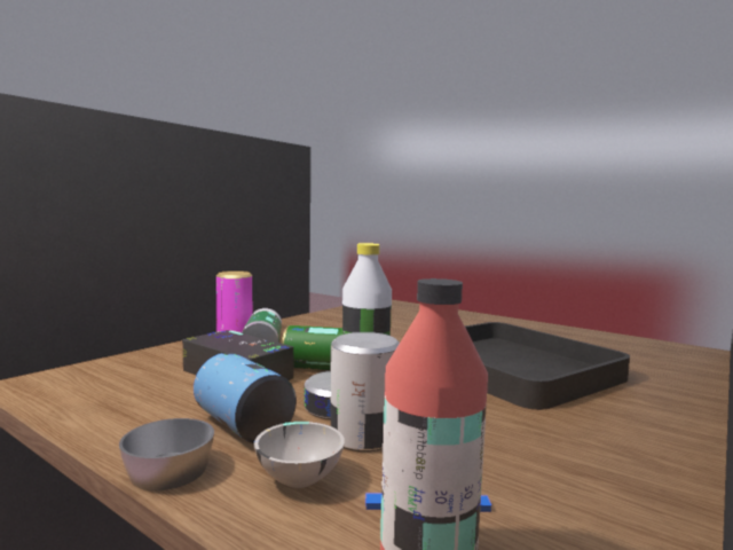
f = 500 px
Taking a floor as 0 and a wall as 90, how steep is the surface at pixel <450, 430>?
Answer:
90°.
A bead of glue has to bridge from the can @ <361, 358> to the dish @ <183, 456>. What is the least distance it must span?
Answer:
121 millimetres.
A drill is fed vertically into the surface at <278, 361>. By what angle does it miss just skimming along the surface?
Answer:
0°.
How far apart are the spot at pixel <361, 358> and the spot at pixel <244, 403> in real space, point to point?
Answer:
127 millimetres.
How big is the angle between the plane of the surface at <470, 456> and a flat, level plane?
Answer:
90°.
